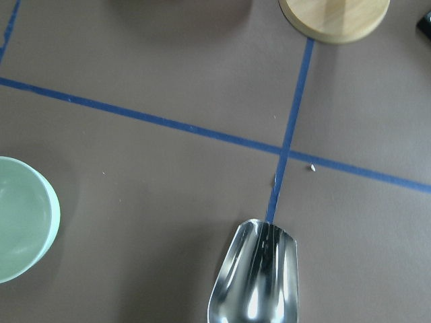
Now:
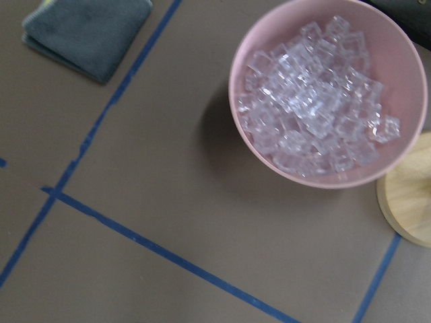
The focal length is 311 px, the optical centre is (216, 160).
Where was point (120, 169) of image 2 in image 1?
[44, 44]
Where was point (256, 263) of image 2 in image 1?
[185, 94]
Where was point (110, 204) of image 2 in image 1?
[41, 75]
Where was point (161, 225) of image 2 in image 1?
[91, 82]
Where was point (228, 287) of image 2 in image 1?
[164, 121]
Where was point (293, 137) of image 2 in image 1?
out of view
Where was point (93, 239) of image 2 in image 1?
[33, 109]
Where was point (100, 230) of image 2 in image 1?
[36, 100]
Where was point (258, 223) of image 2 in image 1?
[179, 60]
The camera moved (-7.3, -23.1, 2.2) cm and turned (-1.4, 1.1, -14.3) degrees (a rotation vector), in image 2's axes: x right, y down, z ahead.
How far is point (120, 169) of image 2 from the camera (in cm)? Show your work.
In image 1: (44, 44)
Lens distortion: small
With the camera's turn undone = (44, 44) rotated by (1.4, -1.1, 14.3) degrees = (70, -7)
Shift in y = -7 - 169 = -176 px
Pixels from centre = -7 - 160 = -167 px
Depth = (focal length × move down - pixels from centre × move ahead) / shift = (311 × (-23.1) - (-167) × 2.2) / (-176) = (-7184.1 - (-367.4)) / (-176) = -6816.7 / (-176) = 38.7 cm
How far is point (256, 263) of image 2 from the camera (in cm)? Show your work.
In image 1: (185, 94)
Lens distortion: small
With the camera's turn undone = (185, 94) rotated by (1.4, -1.1, 14.3) degrees = (197, 80)
Shift in y = 80 - 263 = -183 px
Pixels from centre = 80 - 160 = -80 px
Depth = (focal length × move down - pixels from centre × move ahead) / shift = (311 × (-23.1) - (-80) × 2.2) / (-183) = (-7184.1 - (-176)) / (-183) = -7008.1 / (-183) = 38.3 cm
